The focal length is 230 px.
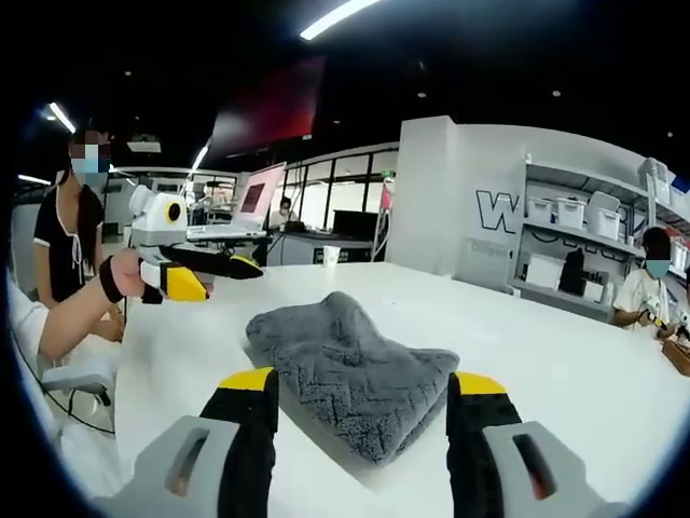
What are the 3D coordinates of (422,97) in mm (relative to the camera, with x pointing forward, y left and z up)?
(2005, -750, 1996)

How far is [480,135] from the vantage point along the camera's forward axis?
2212mm

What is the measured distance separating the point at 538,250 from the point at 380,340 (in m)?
2.60

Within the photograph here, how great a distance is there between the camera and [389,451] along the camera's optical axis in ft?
0.42

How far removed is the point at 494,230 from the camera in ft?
7.44

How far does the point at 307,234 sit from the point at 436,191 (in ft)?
5.31

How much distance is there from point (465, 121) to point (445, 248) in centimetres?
179.5

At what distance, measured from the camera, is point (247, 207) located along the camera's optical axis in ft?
2.56

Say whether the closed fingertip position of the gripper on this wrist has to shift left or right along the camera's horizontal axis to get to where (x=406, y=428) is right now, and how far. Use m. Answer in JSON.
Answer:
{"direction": "right", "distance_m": 0.028}

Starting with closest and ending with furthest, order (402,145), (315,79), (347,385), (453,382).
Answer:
(453,382), (347,385), (315,79), (402,145)

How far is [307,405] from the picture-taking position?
17.5cm

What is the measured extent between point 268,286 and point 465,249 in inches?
68.72

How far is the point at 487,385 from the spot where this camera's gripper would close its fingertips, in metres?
0.07

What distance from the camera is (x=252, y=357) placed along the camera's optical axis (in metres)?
0.27

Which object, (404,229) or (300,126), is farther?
(404,229)

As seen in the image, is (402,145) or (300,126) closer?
(300,126)

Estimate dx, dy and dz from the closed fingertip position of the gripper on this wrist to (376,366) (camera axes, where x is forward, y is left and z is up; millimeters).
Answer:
(92, -9, -44)

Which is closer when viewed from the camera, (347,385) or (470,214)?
(347,385)

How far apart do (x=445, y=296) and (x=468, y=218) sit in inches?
84.31

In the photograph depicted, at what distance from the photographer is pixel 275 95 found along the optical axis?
573 millimetres

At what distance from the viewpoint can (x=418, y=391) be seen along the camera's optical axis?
181 millimetres

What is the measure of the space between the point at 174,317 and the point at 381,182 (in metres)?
3.84

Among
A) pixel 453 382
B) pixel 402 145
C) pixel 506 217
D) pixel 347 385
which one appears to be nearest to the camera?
pixel 453 382

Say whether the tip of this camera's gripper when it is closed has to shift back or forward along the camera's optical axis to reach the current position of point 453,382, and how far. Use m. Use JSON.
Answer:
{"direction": "back", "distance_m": 0.032}

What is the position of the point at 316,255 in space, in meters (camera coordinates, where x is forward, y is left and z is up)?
(2.373, 0.430, 0.155)

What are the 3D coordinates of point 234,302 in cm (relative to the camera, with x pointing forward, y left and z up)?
(43.7, 26.5, -7.1)

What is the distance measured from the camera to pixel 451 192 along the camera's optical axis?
241.3cm
